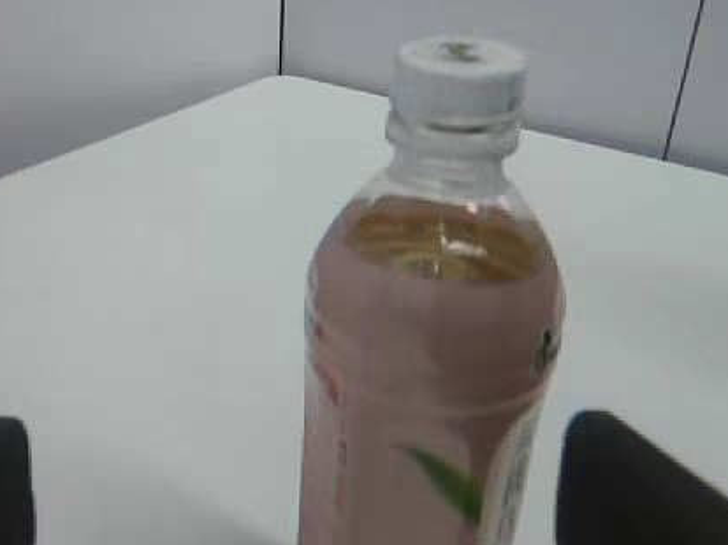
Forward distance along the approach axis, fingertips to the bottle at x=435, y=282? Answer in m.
0.075m more.
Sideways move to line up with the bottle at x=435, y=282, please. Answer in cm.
3.2cm to the right to line up with the bottle at x=435, y=282.
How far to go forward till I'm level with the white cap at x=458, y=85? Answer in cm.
The white cap at x=458, y=85: 8.2cm.
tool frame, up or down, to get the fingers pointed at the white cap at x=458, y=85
To aim directly at the white cap at x=458, y=85, the end effector must shift, in its own frame, up.
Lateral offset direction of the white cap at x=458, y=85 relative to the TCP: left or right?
I'd say right.
